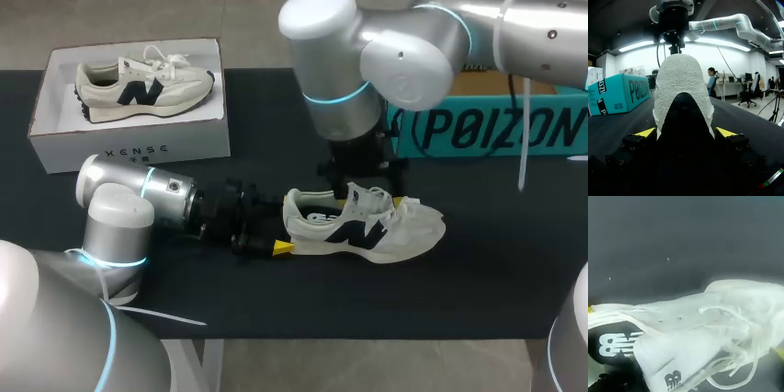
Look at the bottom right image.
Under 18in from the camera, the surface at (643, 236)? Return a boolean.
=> true
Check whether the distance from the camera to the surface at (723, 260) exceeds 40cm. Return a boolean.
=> false
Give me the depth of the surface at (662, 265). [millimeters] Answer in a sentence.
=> The distance between the lens and the surface at (662, 265) is 201mm.
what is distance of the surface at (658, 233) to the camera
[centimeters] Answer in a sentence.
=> The depth of the surface at (658, 233) is 20.1cm.
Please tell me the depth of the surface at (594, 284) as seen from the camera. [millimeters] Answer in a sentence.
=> In this image, the depth of the surface at (594, 284) is roughly 194mm.
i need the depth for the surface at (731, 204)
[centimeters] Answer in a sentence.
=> The surface at (731, 204) appears at a camera distance of 21.0cm.
